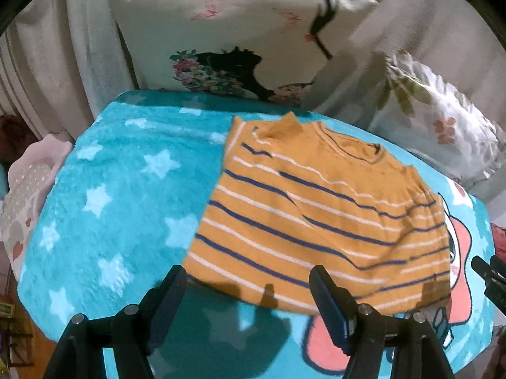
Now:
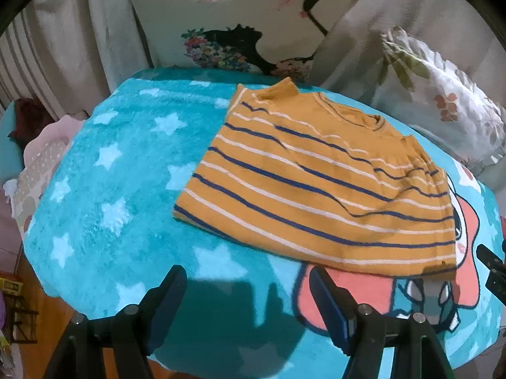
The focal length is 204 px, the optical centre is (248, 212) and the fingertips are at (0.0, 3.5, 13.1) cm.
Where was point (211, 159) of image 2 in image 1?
[215, 216]
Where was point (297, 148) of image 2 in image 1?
[303, 198]
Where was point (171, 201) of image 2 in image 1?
[173, 259]
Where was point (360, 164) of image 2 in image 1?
[367, 213]
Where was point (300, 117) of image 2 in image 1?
[306, 161]
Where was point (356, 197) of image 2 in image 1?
[361, 248]
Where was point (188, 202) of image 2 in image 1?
[195, 267]
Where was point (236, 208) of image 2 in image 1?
[245, 271]
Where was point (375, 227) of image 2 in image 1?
[380, 279]
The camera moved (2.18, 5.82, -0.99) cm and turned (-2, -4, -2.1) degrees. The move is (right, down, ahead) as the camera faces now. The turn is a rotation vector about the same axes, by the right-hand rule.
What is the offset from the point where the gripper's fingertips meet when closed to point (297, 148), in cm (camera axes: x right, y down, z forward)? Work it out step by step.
In image 1: (303, 198)
Lens distortion: too large to triangulate
Depth ≈ 23.9 cm
Right of the camera ≈ 6.0 cm
Down from the camera ≈ -8.0 cm
Offset = (right, down, depth) − fingertips = (6.0, -8.0, 23.9) − (0.0, 3.5, 13.1) = (6.0, -11.5, 10.8) cm
Between the fingers? no
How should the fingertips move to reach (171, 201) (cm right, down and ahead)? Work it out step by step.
In image 1: (173, 259)
Lens distortion: too large to triangulate
Depth ≈ 23.9 cm
Right of the camera ≈ -9.6 cm
Down from the camera ≈ -1.5 cm
Offset = (right, down, depth) − fingertips = (-9.6, -1.5, 23.9) − (0.0, 3.5, 13.1) = (-9.6, -5.0, 10.8) cm
Between the fingers? no
